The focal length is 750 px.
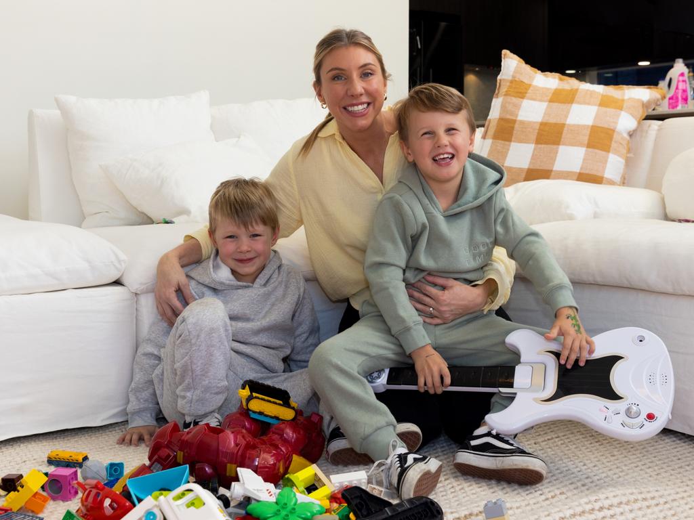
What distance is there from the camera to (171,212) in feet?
6.43

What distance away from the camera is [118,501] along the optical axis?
989 millimetres

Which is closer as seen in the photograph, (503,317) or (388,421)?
(388,421)

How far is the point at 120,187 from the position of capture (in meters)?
2.04

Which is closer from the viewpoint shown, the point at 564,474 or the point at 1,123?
the point at 564,474

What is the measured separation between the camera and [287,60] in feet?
9.48

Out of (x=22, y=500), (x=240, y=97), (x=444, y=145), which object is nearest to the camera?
(x=22, y=500)

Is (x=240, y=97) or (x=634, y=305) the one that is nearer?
(x=634, y=305)

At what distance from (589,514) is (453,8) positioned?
390 centimetres

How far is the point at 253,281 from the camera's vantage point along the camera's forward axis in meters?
1.56

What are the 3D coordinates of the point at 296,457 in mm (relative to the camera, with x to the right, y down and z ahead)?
(-83, 323, 1229)

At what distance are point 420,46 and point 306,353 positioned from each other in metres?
3.10

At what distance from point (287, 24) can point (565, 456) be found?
6.86ft

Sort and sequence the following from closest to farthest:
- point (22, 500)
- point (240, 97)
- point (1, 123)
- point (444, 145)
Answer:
point (22, 500), point (444, 145), point (1, 123), point (240, 97)

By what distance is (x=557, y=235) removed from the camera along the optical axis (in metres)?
1.53

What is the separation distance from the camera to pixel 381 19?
10.2 ft

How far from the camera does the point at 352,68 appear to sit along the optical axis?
4.71ft

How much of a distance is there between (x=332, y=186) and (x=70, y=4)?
139 centimetres

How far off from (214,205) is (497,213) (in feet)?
1.85

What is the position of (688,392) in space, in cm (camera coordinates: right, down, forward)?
(60, 23, 133)

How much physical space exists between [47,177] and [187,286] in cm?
88

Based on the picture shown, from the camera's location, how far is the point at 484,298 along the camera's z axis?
4.59ft

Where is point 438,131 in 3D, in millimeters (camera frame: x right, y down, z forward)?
(165, -233, 1364)
